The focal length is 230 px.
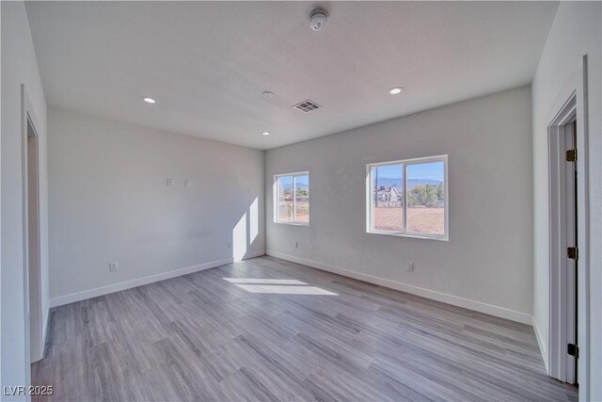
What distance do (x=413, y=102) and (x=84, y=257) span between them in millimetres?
5028

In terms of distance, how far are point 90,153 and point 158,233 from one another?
1551 mm

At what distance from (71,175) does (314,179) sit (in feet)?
12.5

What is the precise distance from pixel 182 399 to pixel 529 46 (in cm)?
386

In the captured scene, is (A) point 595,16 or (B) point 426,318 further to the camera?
(B) point 426,318

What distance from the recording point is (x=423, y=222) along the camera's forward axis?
339 cm

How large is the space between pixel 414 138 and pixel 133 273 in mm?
4883

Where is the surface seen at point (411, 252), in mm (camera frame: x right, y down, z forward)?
(1640, 768, 3436)

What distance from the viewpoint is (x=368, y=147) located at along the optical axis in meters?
3.91

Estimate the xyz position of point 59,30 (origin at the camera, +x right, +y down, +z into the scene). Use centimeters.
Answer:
(-178, -125, 170)

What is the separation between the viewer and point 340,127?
13.2ft

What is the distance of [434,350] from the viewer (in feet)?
7.14

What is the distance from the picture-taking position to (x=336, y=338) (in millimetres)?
2381

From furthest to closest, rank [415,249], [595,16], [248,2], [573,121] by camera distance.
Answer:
[415,249]
[573,121]
[248,2]
[595,16]

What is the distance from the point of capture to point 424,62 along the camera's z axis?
211 cm

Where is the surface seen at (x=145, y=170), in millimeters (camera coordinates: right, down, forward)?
(-2636, -510, 3920)

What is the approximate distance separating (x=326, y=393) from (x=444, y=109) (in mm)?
3464

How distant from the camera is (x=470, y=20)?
1.62 meters

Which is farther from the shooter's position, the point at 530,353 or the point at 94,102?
the point at 94,102

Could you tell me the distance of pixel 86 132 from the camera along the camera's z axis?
3354mm

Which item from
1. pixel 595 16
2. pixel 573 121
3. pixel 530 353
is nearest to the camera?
pixel 595 16

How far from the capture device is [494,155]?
2773 mm

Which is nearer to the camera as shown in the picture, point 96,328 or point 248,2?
point 248,2
